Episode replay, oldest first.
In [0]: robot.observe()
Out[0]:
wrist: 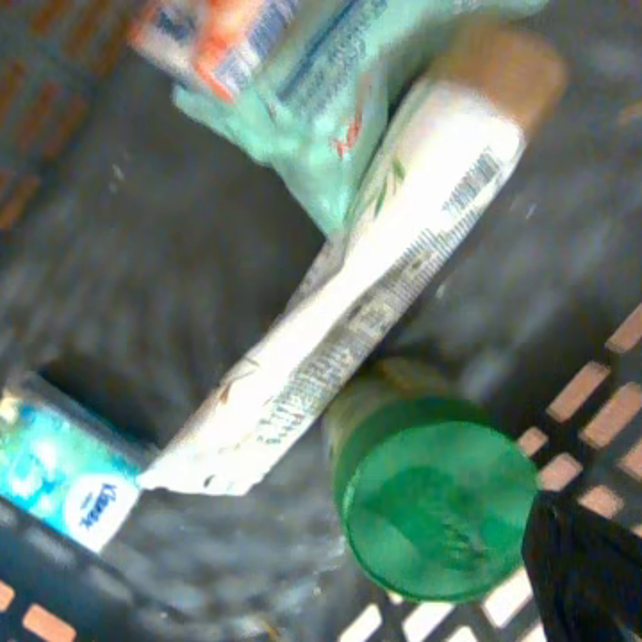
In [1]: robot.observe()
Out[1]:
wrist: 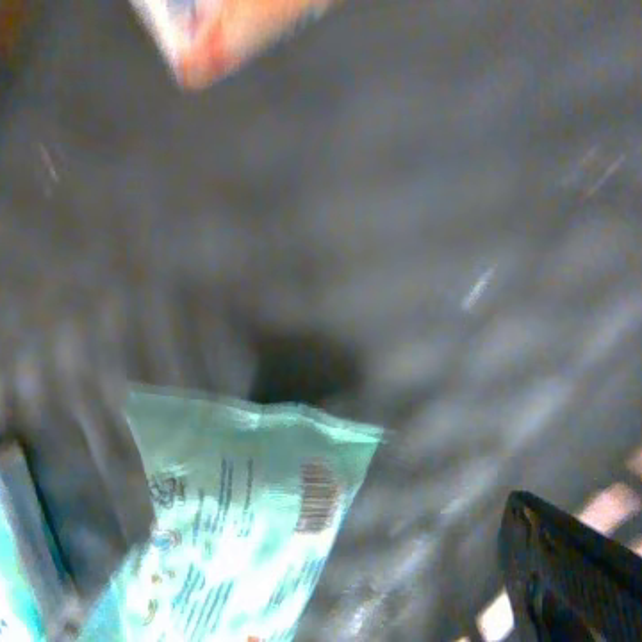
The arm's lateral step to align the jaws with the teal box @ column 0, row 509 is 89 millimetres to the left.
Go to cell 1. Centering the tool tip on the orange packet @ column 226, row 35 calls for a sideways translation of 5 millimetres to the left.
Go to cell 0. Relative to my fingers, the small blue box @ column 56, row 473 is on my left.
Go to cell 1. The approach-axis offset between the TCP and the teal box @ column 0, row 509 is 90 millimetres.
